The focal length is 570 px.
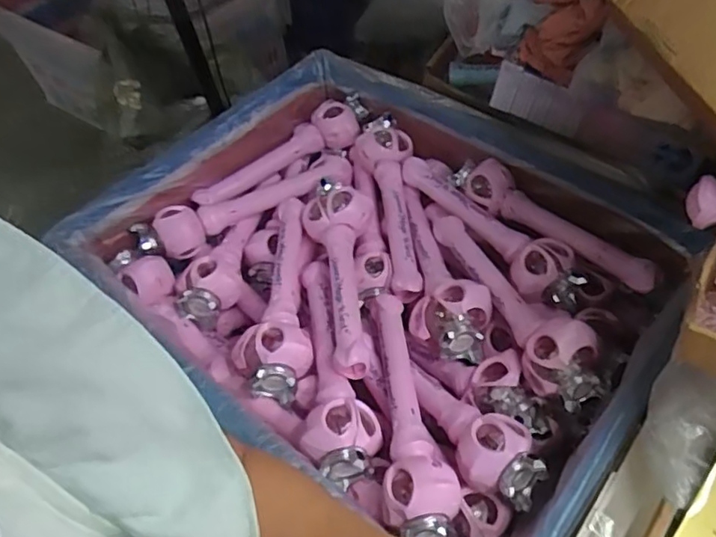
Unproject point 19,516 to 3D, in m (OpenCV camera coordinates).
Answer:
(-0.097, 0.072, 0.174)

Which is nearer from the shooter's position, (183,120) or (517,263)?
(517,263)

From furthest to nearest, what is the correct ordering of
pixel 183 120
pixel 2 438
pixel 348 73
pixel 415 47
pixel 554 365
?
1. pixel 183 120
2. pixel 415 47
3. pixel 348 73
4. pixel 554 365
5. pixel 2 438

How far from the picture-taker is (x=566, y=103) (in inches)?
33.63

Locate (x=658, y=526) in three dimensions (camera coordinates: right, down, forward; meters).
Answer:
(0.286, 0.247, 0.527)

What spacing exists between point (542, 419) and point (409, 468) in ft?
0.745

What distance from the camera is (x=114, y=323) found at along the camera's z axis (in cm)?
18.9

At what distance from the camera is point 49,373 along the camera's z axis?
0.581ft

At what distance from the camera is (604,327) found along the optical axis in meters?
0.798

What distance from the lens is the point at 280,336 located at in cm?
79.6

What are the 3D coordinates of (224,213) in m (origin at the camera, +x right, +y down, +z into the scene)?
(-0.220, -0.091, 0.970)

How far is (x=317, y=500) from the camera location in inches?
13.92

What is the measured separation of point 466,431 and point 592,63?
1.701 ft

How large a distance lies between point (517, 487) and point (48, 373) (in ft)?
1.984

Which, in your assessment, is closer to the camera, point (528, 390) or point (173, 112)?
point (528, 390)

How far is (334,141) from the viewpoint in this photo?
3.444 ft

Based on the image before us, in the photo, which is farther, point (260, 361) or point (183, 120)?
point (183, 120)

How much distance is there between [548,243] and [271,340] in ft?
1.399

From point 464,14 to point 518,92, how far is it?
15.4 centimetres

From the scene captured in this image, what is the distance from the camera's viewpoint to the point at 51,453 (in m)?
0.180

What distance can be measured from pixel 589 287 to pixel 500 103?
32.8 centimetres

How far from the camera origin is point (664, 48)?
0.541 metres

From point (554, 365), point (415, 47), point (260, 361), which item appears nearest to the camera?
point (554, 365)
